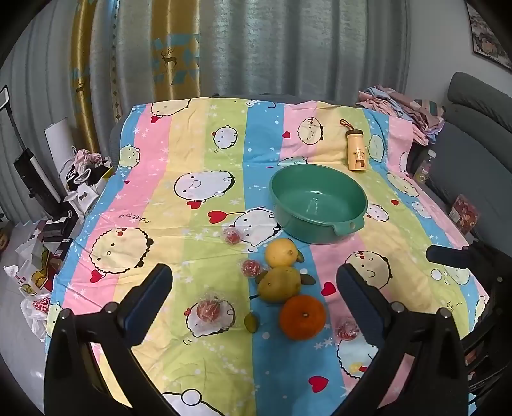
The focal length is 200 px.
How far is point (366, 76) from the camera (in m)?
0.910
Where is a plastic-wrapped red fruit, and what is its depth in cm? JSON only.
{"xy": [251, 268], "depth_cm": 30.6}
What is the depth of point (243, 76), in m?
0.835
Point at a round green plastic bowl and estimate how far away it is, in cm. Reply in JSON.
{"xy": [320, 205], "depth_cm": 45.6}
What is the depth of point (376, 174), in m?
0.607
